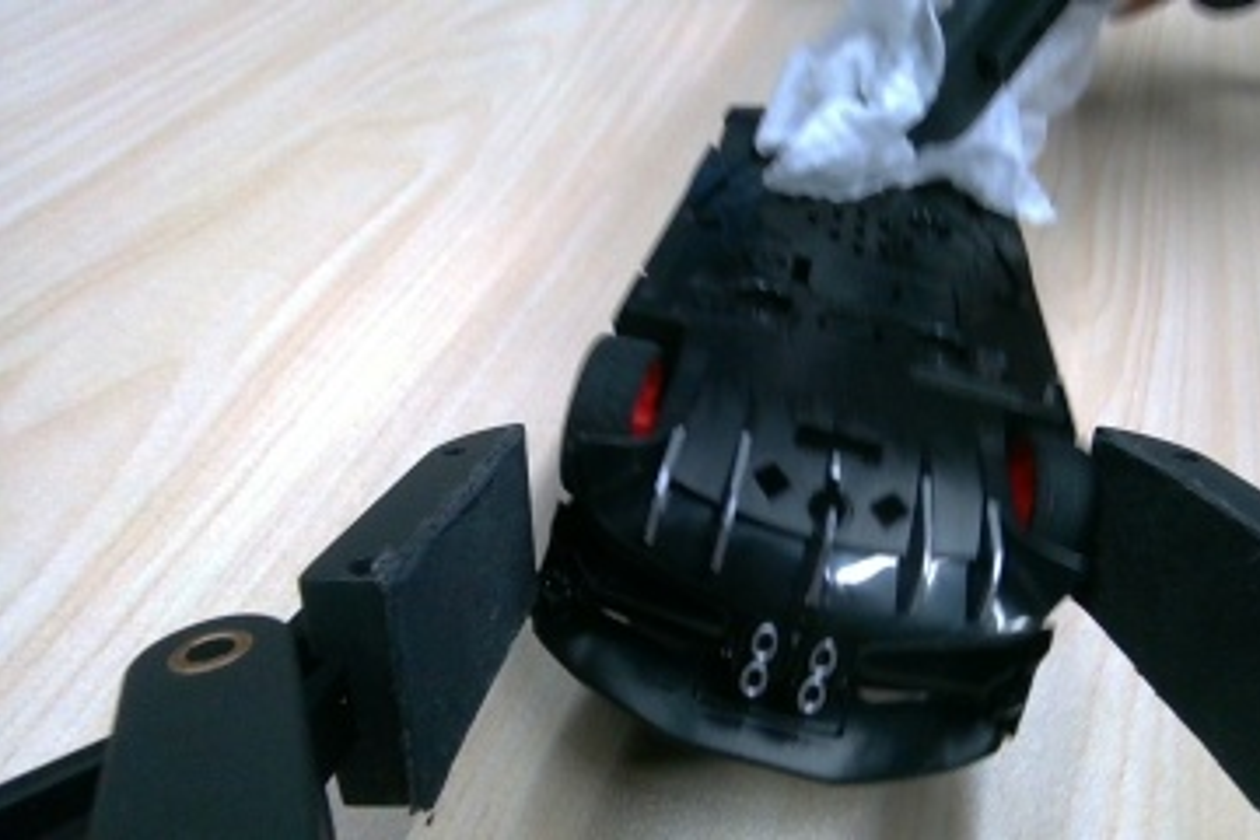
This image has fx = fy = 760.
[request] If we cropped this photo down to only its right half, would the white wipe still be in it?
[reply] yes
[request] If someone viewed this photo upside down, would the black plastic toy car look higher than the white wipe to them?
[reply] yes
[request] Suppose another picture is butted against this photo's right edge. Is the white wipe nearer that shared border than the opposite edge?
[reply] yes
